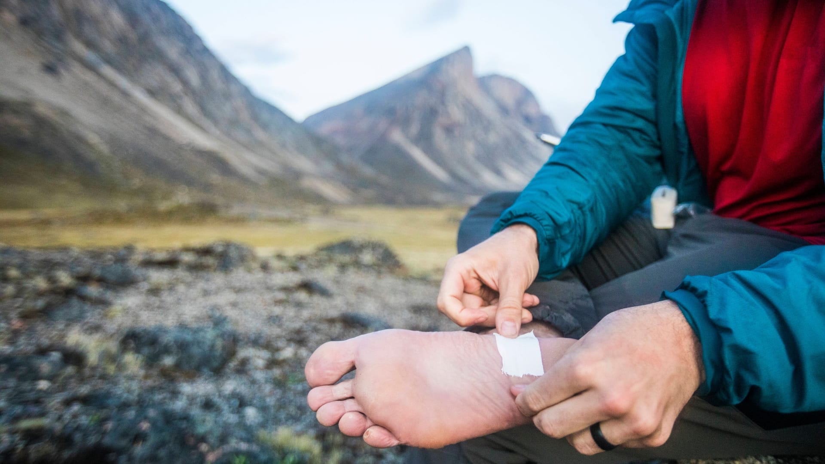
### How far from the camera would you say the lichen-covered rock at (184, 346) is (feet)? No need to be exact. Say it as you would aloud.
four feet

